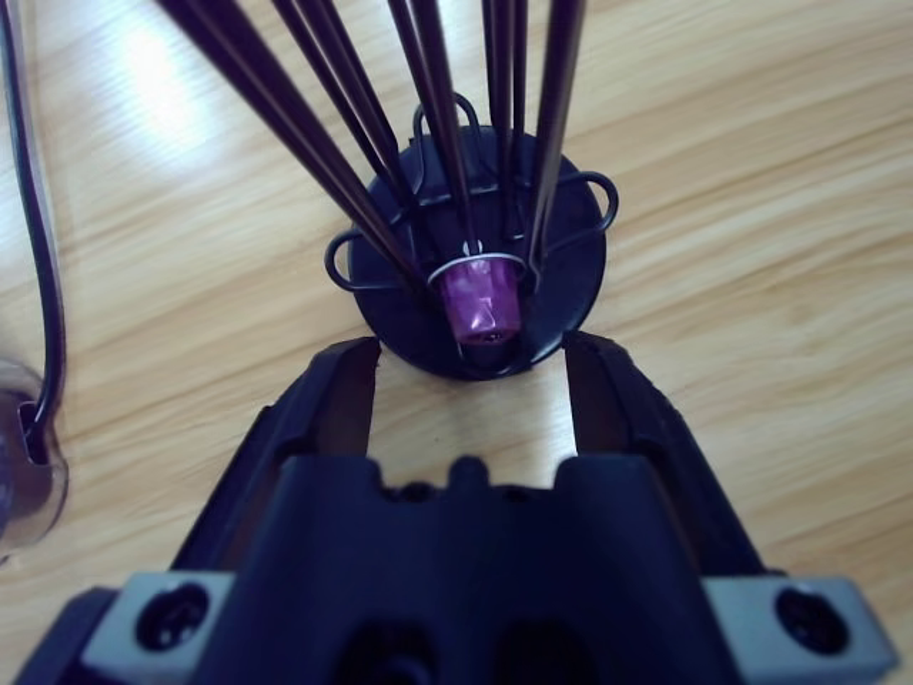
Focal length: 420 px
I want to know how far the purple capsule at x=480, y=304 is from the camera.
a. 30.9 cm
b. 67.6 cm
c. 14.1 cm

c

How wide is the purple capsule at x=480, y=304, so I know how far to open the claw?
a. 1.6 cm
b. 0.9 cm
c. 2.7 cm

c

